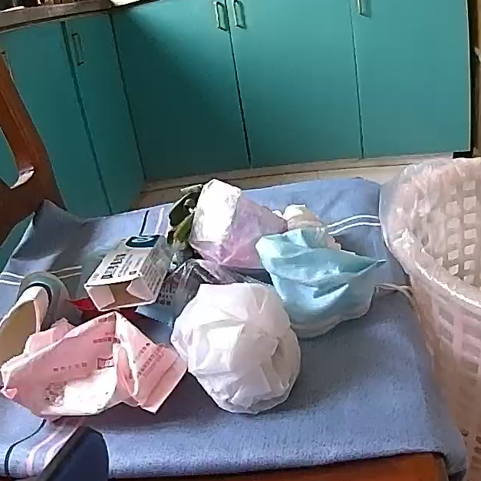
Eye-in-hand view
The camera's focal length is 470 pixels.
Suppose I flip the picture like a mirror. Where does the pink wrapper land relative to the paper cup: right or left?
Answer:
Left.
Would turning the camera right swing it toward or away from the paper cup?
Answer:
Away from.
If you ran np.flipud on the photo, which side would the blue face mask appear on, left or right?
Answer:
Right.
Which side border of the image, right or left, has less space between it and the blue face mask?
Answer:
Right.
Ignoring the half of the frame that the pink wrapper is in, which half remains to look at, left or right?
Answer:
Right.
